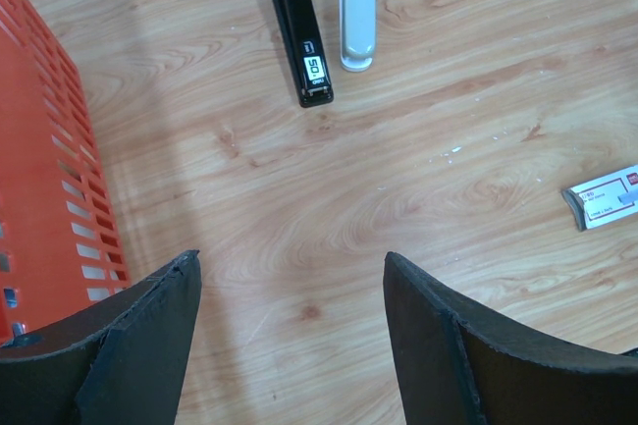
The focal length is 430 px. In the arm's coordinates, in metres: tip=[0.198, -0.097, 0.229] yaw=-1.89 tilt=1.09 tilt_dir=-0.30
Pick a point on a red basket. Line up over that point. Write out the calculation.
Red basket: pixel (19, 117)
Where the gripper would land: (301, 280)
Error right in the image ≈ -0.158 m
Error up in the image ≈ 0.085 m
Image right, in the arm's axes = (cos(yaw), sin(yaw)) = (cos(-1.89), sin(-1.89)) = (-0.314, -0.949)
Image up, in the arm's axes = (-sin(yaw), cos(yaw)) = (0.949, -0.314)
Move = error right × image right + error up × image up = -0.158 × (-0.314, -0.949) + 0.085 × (0.949, -0.314) = (0.130, 0.123) m
Target = tip + move = (0.198, -0.097) + (0.130, 0.123) = (0.328, 0.026) m
Length of the move = √(0.130² + 0.123²) = 0.179 m
Lined up to begin with (within 0.02 m)? 0.179 ≥ 0.02, so no
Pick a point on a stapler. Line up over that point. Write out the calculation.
Stapler: pixel (303, 39)
Where the gripper would land: (301, 280)
Error right in the image ≈ 0.001 m
Error up in the image ≈ 0.204 m
Image right, in the arm's axes = (cos(yaw), sin(yaw)) = (cos(-1.89), sin(-1.89)) = (-0.314, -0.949)
Image up, in the arm's axes = (-sin(yaw), cos(yaw)) = (0.949, -0.314)
Move = error right × image right + error up × image up = 0.001 × (-0.314, -0.949) + 0.204 × (0.949, -0.314) = (0.193, -0.065) m
Target = tip + move = (0.198, -0.097) + (0.193, -0.065) = (0.391, -0.162) m
Length of the move = √(0.193² + (-0.065)²) = 0.204 m
Lined up to begin with (within 0.02 m)? 0.204 ≥ 0.02, so no
